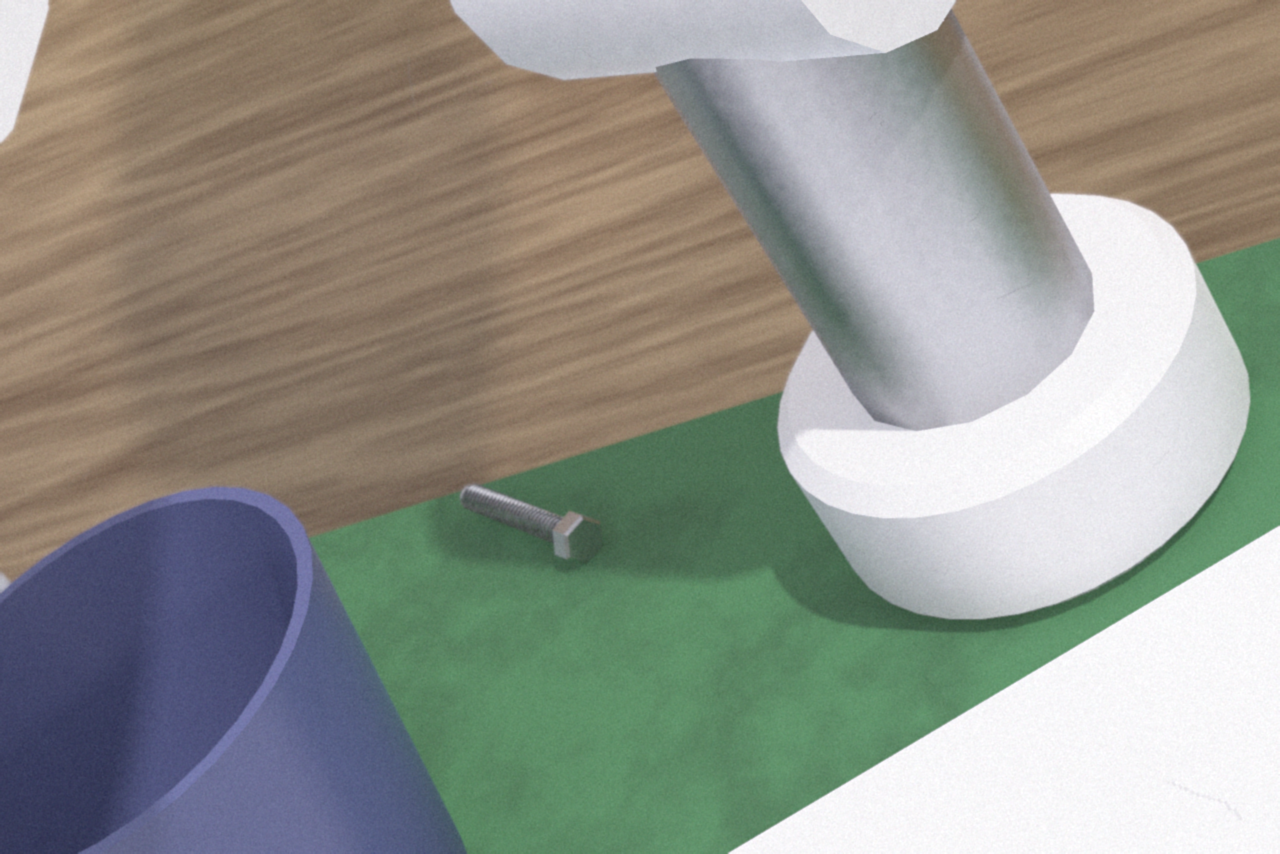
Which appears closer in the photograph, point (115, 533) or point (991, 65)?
point (115, 533)

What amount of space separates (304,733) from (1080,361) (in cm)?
14.7

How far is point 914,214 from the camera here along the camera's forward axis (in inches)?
17.69

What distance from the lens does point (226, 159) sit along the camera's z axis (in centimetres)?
74.8

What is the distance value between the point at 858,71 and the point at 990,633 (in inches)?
4.38

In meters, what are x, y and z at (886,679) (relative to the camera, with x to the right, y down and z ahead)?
(0.044, 0.045, 0.493)

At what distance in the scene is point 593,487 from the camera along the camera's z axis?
0.579 meters

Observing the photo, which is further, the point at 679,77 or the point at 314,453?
the point at 314,453

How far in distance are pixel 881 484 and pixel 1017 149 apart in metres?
0.062

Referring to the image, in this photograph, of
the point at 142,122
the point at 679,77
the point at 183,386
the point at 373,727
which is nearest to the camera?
the point at 679,77

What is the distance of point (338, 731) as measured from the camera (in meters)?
0.465

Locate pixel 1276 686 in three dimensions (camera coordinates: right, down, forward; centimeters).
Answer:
(10.4, 4.2, 44.6)

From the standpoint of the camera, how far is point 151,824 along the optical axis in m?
0.439

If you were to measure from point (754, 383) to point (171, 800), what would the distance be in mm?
363

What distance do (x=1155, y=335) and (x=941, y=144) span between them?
0.054 m

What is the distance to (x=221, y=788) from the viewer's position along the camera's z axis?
0.444 metres

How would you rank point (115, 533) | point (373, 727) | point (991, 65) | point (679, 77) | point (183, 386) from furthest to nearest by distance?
point (183, 386)
point (991, 65)
point (115, 533)
point (373, 727)
point (679, 77)

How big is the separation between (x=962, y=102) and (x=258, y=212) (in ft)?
1.143

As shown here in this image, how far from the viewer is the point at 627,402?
2.591ft

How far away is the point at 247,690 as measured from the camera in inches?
20.71

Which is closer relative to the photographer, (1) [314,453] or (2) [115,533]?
(2) [115,533]

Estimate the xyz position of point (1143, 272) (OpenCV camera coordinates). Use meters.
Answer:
(0.089, -0.027, 0.482)

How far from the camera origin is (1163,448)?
46.9cm
